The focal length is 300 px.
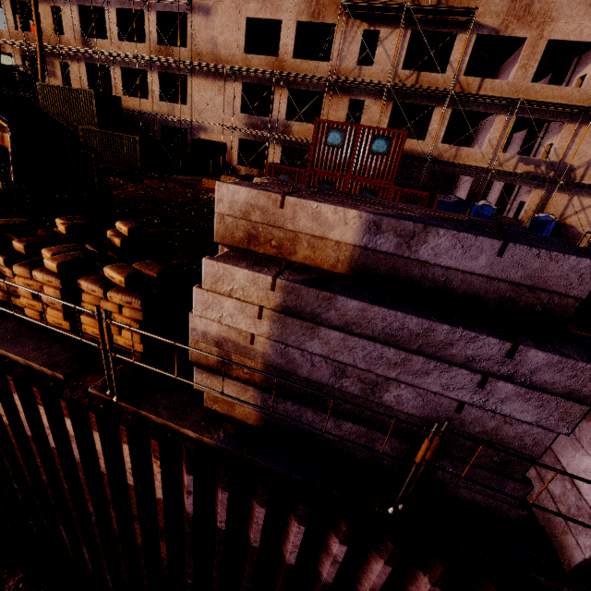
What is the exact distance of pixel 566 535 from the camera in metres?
3.16

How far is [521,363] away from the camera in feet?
8.79

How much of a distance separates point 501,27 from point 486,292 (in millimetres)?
24618

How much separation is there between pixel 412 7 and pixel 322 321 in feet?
79.7

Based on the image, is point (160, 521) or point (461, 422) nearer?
point (461, 422)

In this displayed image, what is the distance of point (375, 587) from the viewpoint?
3.44m

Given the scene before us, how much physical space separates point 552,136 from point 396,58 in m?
12.4

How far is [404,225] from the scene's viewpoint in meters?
3.10

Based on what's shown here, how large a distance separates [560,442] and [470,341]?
2.13 metres

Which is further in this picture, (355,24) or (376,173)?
(355,24)

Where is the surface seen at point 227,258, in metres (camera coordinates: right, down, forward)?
(-0.79, -0.44, 3.44)

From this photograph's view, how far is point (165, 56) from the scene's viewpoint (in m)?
24.8

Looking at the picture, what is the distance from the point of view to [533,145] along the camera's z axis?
2581cm

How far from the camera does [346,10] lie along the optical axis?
19.8 metres

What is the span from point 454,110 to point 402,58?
20.8 ft

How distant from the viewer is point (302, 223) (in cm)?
342

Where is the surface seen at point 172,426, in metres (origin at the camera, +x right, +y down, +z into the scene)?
(-1.63, 1.73, 3.91)

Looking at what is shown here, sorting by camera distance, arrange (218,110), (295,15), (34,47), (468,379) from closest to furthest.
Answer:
1. (468,379)
2. (295,15)
3. (218,110)
4. (34,47)

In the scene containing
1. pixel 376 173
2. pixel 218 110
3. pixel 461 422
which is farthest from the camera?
pixel 218 110

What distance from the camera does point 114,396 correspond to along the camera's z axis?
4.14 meters

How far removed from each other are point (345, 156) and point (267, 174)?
4754 mm

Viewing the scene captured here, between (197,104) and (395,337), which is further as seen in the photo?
(197,104)

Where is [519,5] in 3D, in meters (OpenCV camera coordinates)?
(13.27, -17.21, 17.52)
